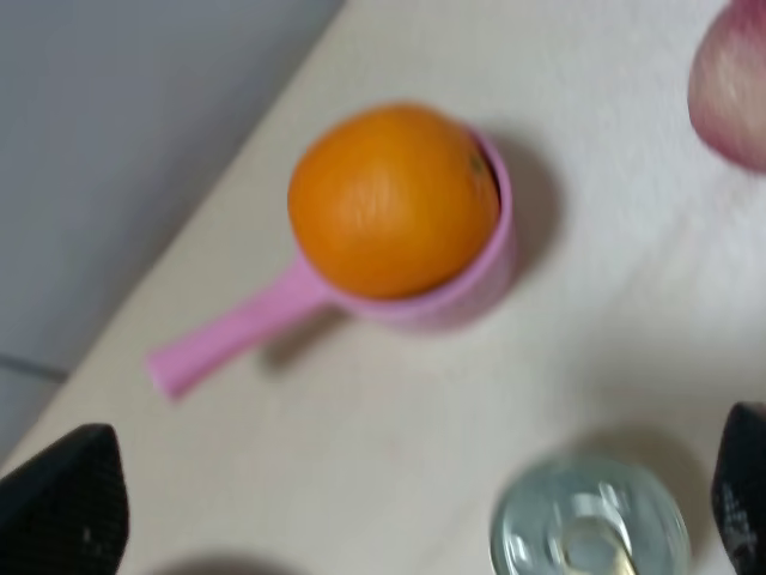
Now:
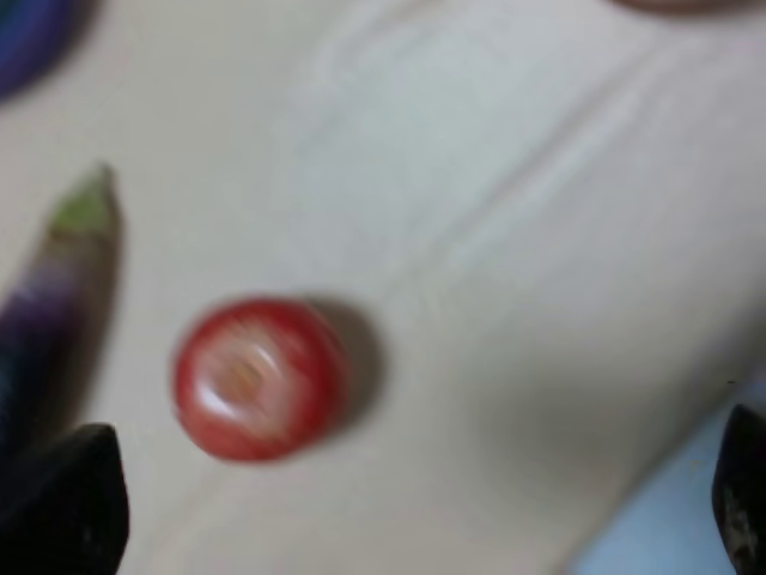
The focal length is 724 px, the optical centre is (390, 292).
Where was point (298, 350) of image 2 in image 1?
out of view
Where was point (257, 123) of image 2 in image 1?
out of view
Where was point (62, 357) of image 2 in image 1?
out of view
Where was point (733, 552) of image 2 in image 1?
on the gripper
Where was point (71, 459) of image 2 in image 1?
on the gripper
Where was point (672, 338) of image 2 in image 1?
out of view
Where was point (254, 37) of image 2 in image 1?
out of view
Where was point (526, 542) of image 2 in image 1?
out of view
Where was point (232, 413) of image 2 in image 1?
out of view
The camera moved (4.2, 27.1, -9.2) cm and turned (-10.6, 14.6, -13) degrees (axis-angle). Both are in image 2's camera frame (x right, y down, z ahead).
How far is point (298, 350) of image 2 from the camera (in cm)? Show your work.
Same point in image 1: out of view, so can't triangulate
Estimated depth: about 28.9 cm
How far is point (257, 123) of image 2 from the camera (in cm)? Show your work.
Same point in image 1: out of view, so can't triangulate
Estimated depth: about 37.2 cm
